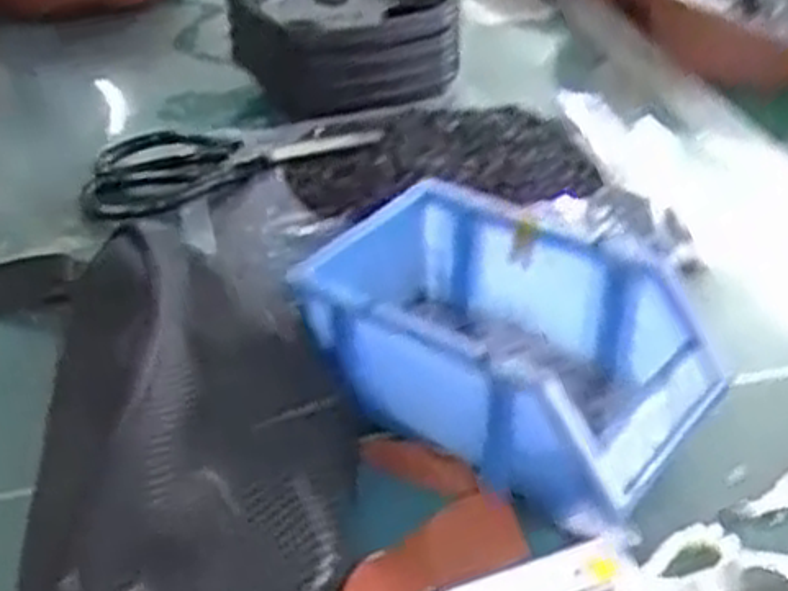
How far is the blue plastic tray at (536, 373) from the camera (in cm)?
56.2
